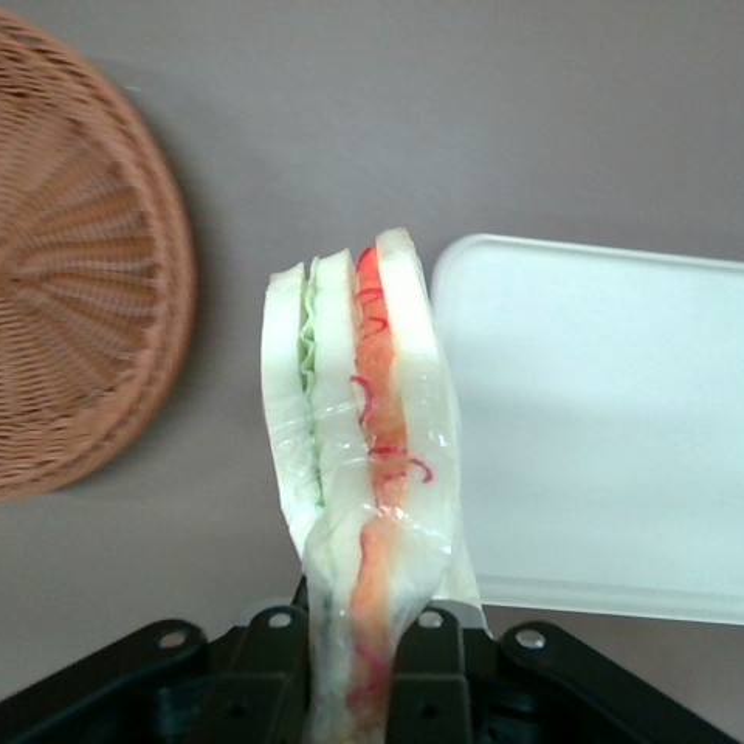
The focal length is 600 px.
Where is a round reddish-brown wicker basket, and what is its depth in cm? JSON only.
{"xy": [58, 254], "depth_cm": 38.8}
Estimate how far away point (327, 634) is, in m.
0.121
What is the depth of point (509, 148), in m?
0.399
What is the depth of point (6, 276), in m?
0.391
